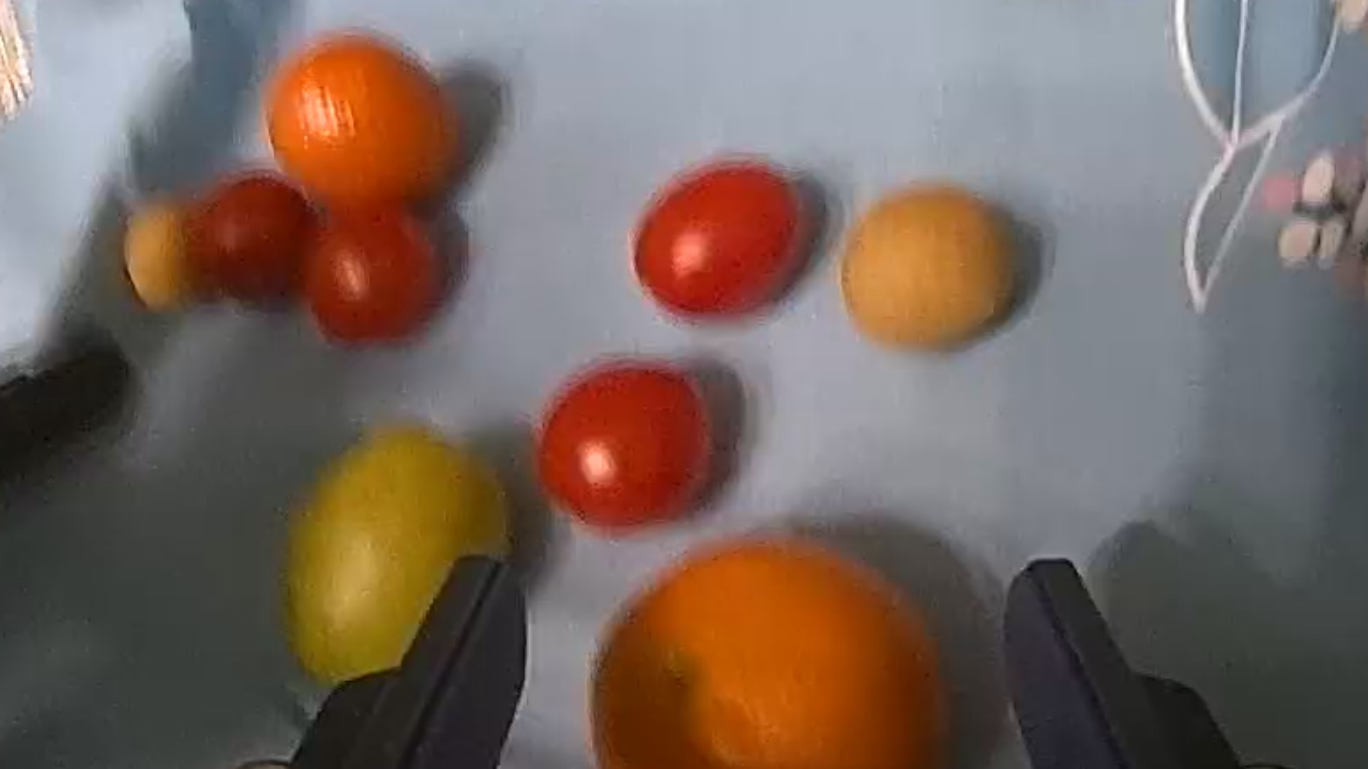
**Question:** Viewed from the camera, which direction does the yellow fruit seen at (930, 258) move if it trades places with the red tomato seen at (626, 433): right or left?
**Answer:** Left.

**Question:** Measuring how far the yellow fruit seen at (930, 258) is from the red tomato seen at (626, 433), with the tape's end hooked on the yellow fruit seen at (930, 258), which way does the tape run across the photo: right or left?
**Answer:** Left.

